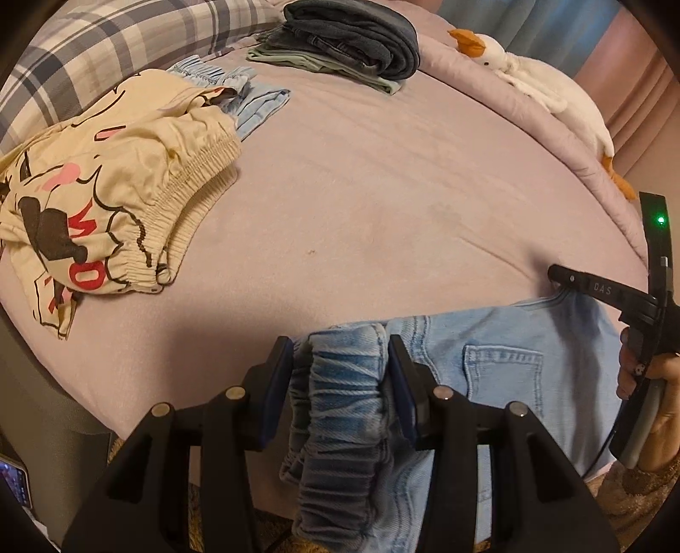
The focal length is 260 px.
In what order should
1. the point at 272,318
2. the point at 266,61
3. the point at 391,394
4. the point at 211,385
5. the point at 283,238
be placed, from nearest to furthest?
the point at 391,394, the point at 211,385, the point at 272,318, the point at 283,238, the point at 266,61

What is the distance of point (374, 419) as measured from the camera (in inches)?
3.54

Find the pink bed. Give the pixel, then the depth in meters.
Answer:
[382,204], 0.195 meters

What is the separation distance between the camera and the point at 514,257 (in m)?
0.212

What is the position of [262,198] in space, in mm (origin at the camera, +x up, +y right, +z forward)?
(57, -55, 171)

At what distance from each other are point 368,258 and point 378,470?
124mm

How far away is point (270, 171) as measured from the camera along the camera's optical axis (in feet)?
0.605

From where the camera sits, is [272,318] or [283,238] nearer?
[272,318]

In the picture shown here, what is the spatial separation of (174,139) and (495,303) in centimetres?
25.1

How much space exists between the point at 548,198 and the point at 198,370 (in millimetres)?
479

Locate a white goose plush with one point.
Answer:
(543,93)

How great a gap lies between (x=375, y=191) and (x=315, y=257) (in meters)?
0.081

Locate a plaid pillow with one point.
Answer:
(106, 55)

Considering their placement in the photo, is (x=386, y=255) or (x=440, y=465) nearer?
(x=440, y=465)

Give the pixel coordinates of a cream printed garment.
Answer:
(106, 204)

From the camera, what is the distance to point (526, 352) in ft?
0.532

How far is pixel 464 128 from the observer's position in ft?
1.034

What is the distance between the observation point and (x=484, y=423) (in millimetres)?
65

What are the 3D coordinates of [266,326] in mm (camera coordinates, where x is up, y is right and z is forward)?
(-25, -41, 136)

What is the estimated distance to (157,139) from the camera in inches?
4.30

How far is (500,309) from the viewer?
0.173m
